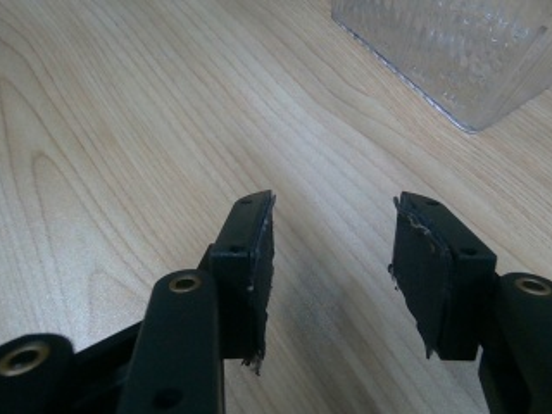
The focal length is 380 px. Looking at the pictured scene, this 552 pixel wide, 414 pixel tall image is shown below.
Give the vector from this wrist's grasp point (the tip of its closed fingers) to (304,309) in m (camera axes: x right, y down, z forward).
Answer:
(-0.006, 0.027, 0.009)

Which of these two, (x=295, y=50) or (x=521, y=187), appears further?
(x=295, y=50)

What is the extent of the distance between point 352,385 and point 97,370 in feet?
0.24

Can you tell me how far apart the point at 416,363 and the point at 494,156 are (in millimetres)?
91

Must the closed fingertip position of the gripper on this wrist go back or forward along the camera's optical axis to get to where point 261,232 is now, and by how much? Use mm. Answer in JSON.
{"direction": "back", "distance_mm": 30}

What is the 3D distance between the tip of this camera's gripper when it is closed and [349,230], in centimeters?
2.5

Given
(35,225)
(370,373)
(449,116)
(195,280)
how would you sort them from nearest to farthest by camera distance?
(195,280)
(370,373)
(35,225)
(449,116)

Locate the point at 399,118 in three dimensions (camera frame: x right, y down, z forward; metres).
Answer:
(0.054, -0.039, 0.159)

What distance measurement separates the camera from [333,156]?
0.15 m

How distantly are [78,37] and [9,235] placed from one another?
10.6 cm

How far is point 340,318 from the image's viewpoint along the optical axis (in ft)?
0.39

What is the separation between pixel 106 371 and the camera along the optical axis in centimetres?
6.6

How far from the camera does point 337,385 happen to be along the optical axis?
11.0 cm

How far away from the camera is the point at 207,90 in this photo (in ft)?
0.55

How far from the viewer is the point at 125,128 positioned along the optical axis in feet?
0.52

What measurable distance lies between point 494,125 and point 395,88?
4.5cm

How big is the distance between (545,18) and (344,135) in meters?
0.08

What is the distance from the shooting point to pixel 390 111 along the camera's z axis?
0.16 m

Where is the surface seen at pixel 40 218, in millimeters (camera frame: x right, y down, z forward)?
(-84, 4, 139)

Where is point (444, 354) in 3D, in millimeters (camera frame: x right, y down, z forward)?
(33, 29, 71)

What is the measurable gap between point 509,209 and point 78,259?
157 mm

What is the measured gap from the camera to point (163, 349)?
0.184ft

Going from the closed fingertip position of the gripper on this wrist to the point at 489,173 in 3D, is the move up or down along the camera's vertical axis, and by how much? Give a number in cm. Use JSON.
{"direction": "up", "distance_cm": 2.0}

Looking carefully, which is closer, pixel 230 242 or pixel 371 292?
pixel 230 242

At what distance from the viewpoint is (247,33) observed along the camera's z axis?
7.38 inches

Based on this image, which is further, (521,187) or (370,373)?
(521,187)

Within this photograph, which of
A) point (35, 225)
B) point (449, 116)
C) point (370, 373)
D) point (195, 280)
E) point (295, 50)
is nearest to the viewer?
point (195, 280)
